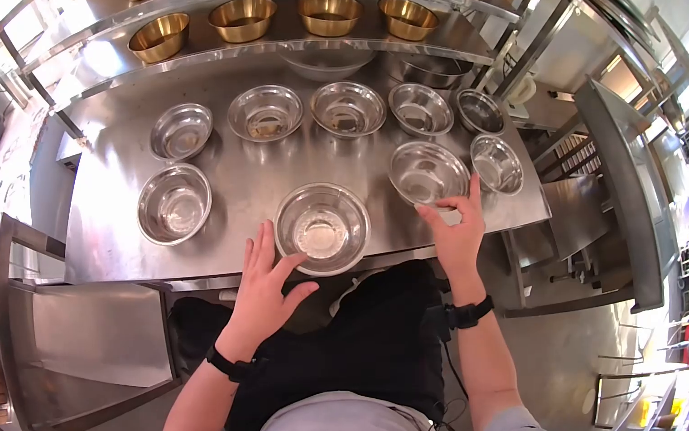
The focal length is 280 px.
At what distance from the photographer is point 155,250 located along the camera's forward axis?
0.427 meters

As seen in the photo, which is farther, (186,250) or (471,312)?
(186,250)

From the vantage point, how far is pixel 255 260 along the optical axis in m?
0.388

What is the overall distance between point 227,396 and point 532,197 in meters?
0.758

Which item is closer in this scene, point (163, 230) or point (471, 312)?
point (471, 312)

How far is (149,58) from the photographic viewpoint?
0.397 meters

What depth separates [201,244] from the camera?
0.477 metres

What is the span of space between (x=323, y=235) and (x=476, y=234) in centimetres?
25.5

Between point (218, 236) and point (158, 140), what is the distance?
0.814 feet

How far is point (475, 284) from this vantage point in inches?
15.07

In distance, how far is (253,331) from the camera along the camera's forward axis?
0.342 m

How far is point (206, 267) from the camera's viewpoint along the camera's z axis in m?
0.437

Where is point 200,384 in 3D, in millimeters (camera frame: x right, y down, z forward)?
(-192, 233, 290)

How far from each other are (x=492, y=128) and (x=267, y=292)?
66.2 centimetres

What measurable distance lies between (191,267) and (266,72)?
1.652 ft

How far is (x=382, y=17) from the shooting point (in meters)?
0.515

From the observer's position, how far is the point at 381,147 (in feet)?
2.116

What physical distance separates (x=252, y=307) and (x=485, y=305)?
339 mm

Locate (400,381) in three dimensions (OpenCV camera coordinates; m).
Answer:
(0.125, 0.359, 0.520)

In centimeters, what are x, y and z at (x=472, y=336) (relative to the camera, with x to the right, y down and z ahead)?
(19.9, 18.4, 36.6)
